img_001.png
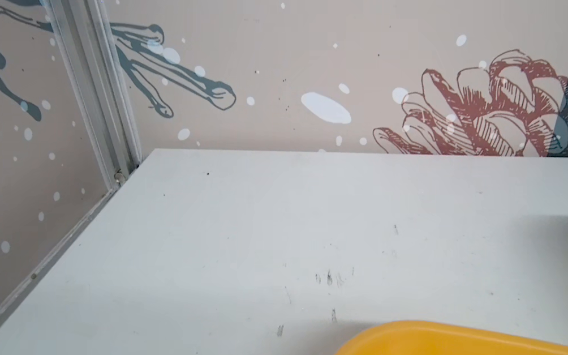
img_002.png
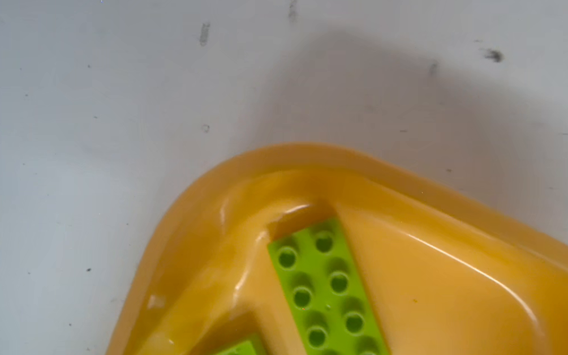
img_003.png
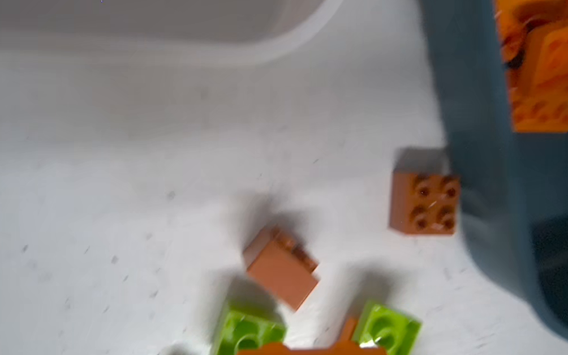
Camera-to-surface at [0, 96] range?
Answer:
7.3 inches.
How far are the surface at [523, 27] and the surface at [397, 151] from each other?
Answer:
3.5 inches.
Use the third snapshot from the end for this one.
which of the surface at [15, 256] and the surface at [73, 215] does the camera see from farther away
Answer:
The surface at [73, 215].
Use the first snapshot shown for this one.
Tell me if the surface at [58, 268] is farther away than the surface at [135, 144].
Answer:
No.
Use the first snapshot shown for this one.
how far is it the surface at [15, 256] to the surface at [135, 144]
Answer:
7.7 inches.
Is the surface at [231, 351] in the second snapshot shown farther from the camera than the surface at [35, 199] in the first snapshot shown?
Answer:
No.
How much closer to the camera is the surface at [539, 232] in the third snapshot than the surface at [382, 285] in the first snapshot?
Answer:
2.2 inches.
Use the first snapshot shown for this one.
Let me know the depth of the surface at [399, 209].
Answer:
14.8 inches.
